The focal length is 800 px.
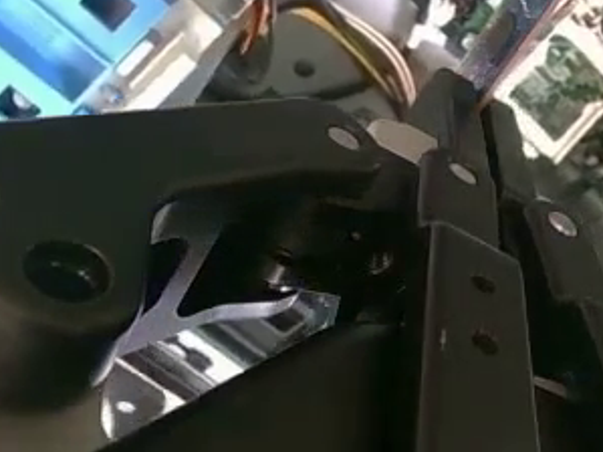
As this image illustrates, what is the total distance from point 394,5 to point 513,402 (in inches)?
12.11

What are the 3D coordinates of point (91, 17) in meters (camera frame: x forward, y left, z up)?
(0.208, 0.052, 0.053)

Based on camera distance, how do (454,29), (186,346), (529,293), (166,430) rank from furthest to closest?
1. (454,29)
2. (186,346)
3. (529,293)
4. (166,430)

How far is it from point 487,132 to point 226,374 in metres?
0.164

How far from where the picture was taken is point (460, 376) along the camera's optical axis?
7.5 cm

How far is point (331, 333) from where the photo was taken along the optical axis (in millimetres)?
86

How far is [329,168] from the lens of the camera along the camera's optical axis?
0.103 m

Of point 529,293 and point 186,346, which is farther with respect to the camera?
point 186,346

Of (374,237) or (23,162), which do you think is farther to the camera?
(374,237)

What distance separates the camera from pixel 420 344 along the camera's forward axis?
7.8 centimetres

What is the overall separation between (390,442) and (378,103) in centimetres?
32.6

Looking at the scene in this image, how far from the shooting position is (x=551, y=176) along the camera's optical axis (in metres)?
0.384

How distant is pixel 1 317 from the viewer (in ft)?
0.227

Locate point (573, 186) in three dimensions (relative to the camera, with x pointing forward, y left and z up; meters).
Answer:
(0.393, -0.139, 0.019)

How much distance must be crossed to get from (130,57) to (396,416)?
0.545ft

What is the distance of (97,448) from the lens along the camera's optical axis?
7.3 cm

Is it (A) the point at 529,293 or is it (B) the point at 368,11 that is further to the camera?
(B) the point at 368,11

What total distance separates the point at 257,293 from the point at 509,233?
38mm

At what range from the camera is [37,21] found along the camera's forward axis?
21.7 cm

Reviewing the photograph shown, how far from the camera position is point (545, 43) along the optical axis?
0.347 meters

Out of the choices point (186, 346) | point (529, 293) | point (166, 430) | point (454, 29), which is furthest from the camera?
point (454, 29)

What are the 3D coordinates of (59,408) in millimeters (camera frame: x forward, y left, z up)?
(75, 20, -16)

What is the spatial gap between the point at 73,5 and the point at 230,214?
13.1cm
